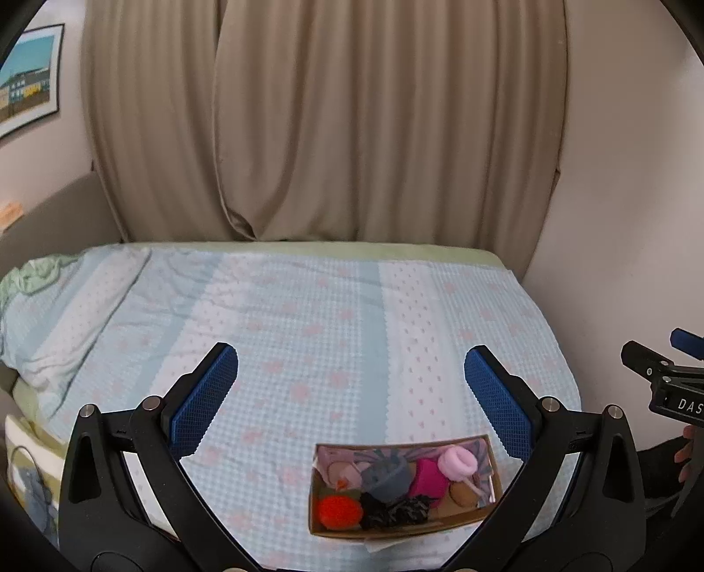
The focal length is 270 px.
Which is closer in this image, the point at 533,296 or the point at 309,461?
the point at 309,461

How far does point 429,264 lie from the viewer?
39.81 inches

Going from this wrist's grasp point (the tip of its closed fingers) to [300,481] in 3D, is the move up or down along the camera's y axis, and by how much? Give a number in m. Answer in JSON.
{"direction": "down", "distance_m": 0.377}

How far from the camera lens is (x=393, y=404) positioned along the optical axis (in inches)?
22.59

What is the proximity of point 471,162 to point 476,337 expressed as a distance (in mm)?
630

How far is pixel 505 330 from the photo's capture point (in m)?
0.750

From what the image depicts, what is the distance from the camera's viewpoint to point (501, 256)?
106.5 centimetres

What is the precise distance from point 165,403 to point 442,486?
0.530 metres

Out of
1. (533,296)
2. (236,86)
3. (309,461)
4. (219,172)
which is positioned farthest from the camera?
(533,296)

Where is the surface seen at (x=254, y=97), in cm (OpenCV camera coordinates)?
(-30.6, -57.1, 67.8)

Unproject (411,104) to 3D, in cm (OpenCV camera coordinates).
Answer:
(20.7, -58.4, 75.9)

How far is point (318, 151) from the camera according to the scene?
2.739ft

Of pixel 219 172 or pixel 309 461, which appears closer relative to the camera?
pixel 309 461

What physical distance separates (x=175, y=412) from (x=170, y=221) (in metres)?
1.164

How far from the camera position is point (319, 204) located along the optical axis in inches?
37.14

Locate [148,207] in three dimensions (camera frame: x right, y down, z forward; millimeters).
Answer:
(-877, -296, 892)

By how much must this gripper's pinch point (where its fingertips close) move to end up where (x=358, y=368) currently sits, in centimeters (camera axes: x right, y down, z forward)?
(2.1, 20.0, 52.2)

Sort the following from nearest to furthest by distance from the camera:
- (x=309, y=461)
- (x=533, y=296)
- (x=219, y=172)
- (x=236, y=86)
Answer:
(x=309, y=461)
(x=236, y=86)
(x=219, y=172)
(x=533, y=296)

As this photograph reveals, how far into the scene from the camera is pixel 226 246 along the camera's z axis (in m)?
1.048

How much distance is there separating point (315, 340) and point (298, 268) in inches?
13.32

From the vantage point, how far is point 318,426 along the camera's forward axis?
0.524 metres

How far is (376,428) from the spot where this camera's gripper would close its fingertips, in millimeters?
501

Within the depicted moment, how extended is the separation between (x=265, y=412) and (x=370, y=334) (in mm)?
358

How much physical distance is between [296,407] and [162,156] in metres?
0.990

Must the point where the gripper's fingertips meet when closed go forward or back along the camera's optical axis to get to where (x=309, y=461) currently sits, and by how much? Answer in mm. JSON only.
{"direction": "forward", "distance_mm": 326}

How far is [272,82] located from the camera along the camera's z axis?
661 mm

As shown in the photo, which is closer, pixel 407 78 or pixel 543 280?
pixel 407 78
